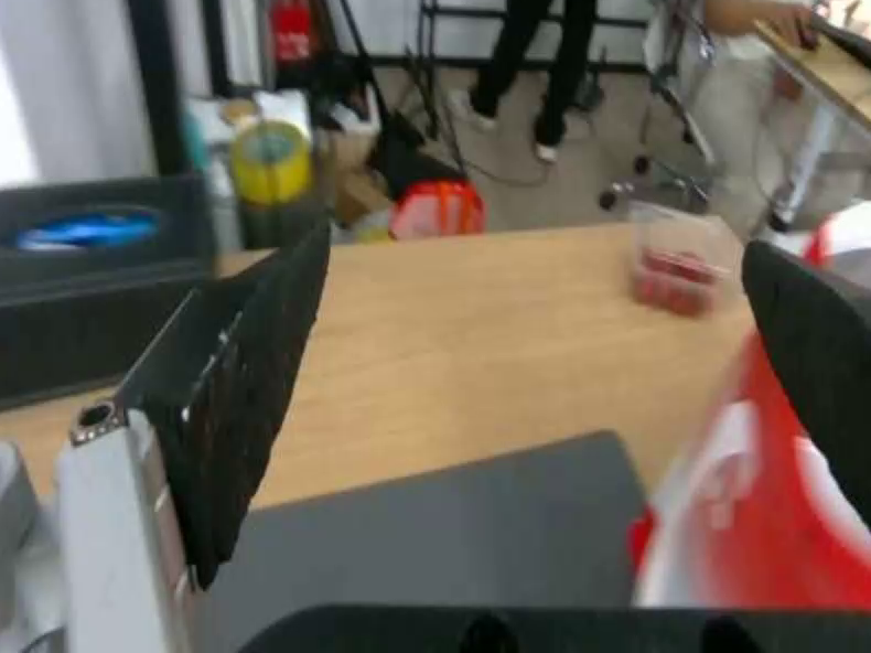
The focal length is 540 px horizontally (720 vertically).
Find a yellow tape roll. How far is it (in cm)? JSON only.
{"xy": [271, 149], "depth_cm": 91.6}
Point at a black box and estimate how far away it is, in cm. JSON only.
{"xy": [58, 320], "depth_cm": 44.0}
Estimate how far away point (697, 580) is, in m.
0.308
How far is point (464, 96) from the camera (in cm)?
272.8
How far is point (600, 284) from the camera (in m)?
0.695
